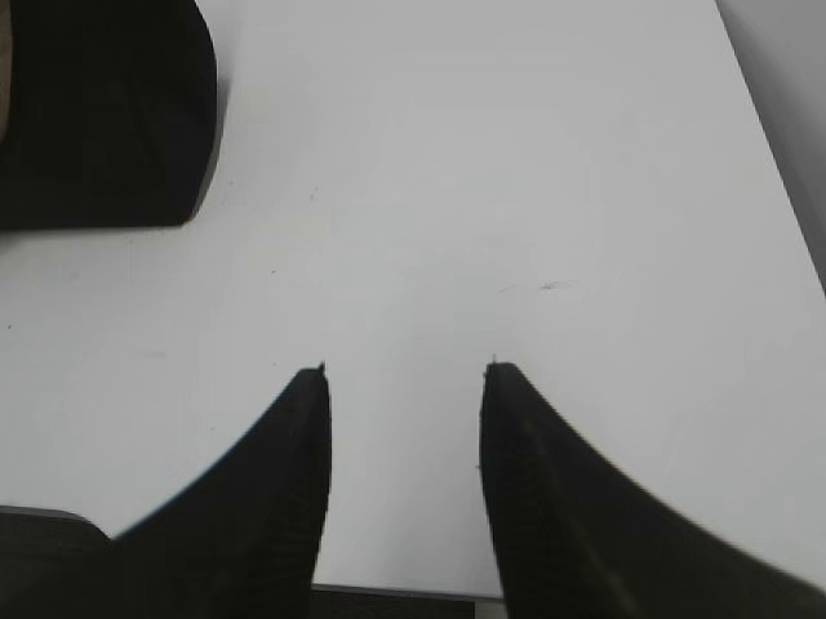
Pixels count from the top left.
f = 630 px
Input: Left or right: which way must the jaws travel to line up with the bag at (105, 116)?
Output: left
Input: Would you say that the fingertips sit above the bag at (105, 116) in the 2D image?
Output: no
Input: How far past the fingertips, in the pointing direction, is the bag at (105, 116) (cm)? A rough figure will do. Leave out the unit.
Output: 27
